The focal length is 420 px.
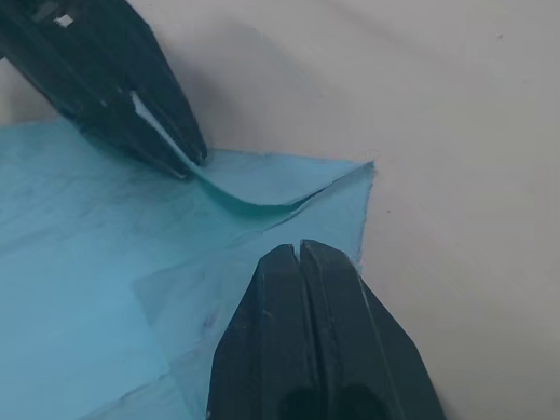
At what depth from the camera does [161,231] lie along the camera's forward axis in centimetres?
11.7

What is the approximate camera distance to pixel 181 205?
4.81 inches

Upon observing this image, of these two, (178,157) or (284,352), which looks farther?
(178,157)

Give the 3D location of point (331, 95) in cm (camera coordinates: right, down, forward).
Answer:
(1.7, -3.9, 14.3)

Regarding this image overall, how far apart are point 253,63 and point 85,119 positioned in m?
0.071

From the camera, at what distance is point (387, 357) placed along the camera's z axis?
6.2 cm

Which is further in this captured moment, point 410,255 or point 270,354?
point 410,255

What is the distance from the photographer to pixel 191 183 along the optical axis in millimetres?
127

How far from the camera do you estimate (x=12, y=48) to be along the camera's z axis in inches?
4.30

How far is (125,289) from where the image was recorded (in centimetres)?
10.5

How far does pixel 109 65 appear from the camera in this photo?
0.112 m

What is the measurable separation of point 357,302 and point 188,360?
4.3 centimetres

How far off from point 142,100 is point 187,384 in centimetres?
7.4

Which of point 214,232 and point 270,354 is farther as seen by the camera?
point 214,232

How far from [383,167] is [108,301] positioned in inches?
3.24

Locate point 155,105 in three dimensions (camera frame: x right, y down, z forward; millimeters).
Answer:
(-34, -29, 115)

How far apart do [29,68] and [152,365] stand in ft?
0.280

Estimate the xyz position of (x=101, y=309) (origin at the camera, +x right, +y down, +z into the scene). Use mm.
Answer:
(-44, 24, 102)

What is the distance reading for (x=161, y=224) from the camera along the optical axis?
11.9 centimetres

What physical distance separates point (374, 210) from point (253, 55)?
0.280 ft

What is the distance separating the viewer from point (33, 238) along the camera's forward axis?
117 millimetres
